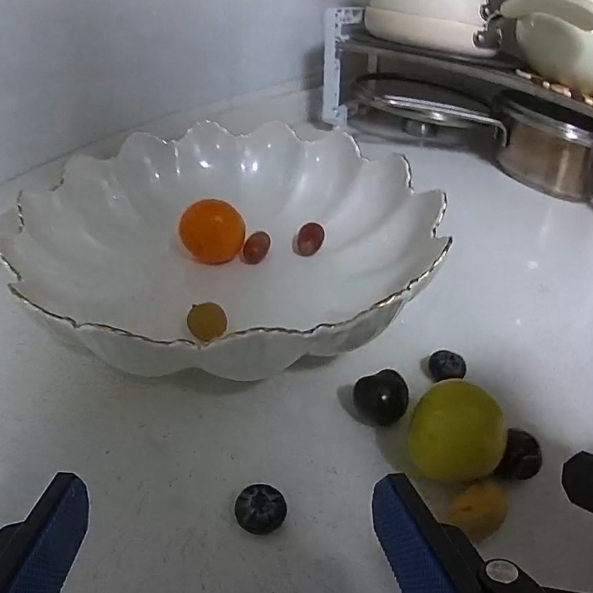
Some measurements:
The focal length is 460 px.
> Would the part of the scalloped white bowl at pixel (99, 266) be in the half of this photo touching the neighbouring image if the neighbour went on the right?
no
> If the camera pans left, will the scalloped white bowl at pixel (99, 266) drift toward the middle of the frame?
yes
